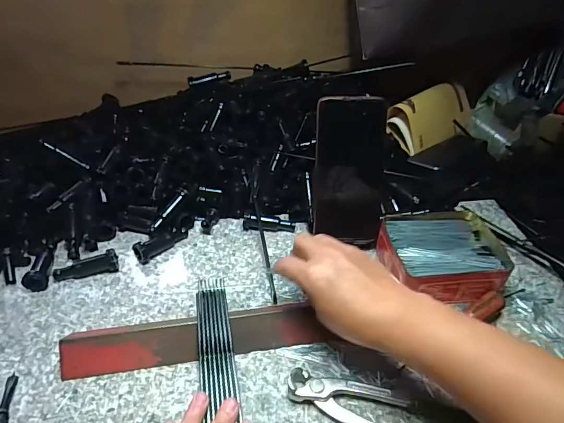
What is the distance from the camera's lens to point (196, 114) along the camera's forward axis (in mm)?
660

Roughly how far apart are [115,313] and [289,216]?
0.244 meters

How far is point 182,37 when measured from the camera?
2.162 ft

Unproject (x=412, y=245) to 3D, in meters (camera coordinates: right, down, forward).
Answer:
(0.151, 0.040, 0.482)

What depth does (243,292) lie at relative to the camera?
0.463 m

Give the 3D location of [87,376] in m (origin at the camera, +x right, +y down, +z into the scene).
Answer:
(-0.177, 0.151, 0.380)

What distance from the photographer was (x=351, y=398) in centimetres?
37.4

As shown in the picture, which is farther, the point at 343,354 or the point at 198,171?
the point at 198,171

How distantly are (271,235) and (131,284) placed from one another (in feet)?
0.584

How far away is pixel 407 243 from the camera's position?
484 millimetres

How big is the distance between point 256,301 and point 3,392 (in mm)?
243

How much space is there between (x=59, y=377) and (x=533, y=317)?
481mm

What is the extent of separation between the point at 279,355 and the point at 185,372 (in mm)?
89

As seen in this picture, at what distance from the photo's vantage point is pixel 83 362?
14.99 inches

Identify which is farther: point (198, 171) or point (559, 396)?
point (198, 171)

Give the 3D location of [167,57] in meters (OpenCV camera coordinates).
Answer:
(-0.186, -0.250, 0.677)

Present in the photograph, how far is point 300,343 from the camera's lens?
41.4 cm

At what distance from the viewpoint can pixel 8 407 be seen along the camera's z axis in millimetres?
356

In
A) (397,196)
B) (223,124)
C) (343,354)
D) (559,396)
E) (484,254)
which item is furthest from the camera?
(223,124)

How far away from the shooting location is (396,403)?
363mm

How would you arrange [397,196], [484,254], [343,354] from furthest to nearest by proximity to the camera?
[397,196], [484,254], [343,354]

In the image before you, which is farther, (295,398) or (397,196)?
(397,196)

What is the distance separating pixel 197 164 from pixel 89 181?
0.450 ft
